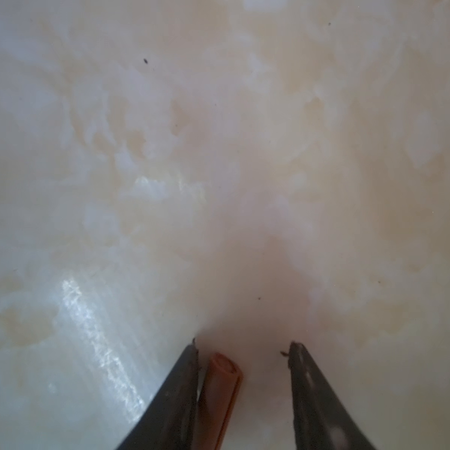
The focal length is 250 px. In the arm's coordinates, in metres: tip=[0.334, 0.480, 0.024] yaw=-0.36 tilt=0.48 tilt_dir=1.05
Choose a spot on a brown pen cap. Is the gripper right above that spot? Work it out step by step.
Brown pen cap: pixel (219, 389)
Going straight down, the gripper lands at: (240, 351)
Gap right in the image ~ -0.009 m
Gap up in the image ~ -0.011 m
Image right, in the arm's axes = (cos(yaw), sin(yaw)) = (cos(-0.36), sin(-0.36)) = (0.936, -0.352)
Image up, in the arm's axes = (-sin(yaw), cos(yaw)) = (0.352, 0.936)
Move = gap right * image right + gap up * image up = -0.009 * (0.936, -0.352) + (-0.011) * (0.352, 0.936) = (-0.012, -0.007) m
Goal = tip + move = (0.334, 0.480) + (-0.012, -0.007) = (0.322, 0.473) m
Distance to move = sqrt((-0.012)**2 + (-0.007)**2) = 0.014 m
Lined up (within 0.02 m)? 0.014 < 0.02, so yes
